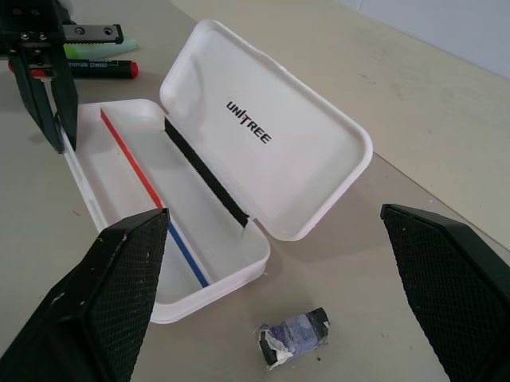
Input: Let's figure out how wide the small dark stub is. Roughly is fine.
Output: About 2 cm.
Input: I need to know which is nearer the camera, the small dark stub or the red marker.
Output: The small dark stub.
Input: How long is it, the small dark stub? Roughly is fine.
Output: About 4 cm.
